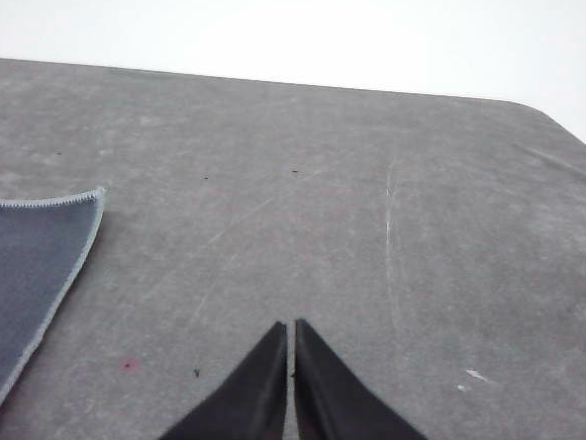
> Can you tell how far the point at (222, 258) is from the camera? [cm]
32.6 centimeters.
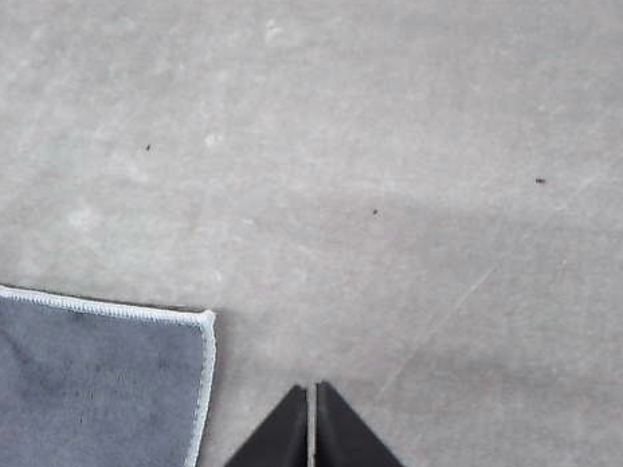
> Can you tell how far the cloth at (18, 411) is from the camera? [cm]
29.8 centimeters.
